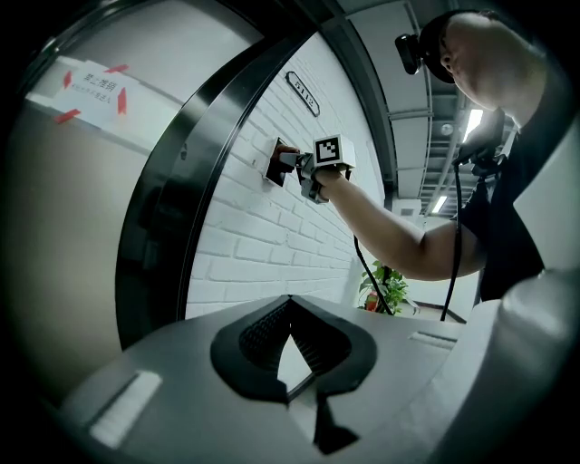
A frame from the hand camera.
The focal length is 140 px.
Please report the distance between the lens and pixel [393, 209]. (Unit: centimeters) 339.7 centimeters.
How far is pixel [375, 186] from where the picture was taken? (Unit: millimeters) 2120 millimeters.
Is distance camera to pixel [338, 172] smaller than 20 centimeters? No.
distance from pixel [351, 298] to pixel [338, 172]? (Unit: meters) 1.577 meters.
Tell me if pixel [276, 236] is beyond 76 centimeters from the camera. No.
